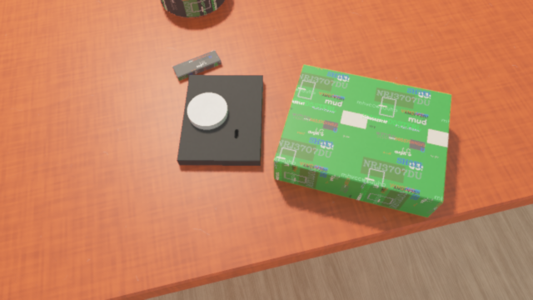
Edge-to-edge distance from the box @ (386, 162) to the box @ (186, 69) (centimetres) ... 9.4 cm
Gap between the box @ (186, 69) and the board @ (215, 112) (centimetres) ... 0.5 cm
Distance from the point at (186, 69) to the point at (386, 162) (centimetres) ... 23.3 cm
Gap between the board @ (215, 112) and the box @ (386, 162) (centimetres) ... 1.6 cm
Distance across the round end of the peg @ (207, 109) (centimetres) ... 4.0 cm
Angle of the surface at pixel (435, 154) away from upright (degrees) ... 90°
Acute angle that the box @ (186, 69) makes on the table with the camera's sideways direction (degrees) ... 27°
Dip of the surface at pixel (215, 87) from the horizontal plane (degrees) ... 0°
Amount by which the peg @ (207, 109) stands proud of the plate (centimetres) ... 0.7 cm
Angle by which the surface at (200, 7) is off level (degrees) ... 90°
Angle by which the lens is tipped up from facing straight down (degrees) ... 28°
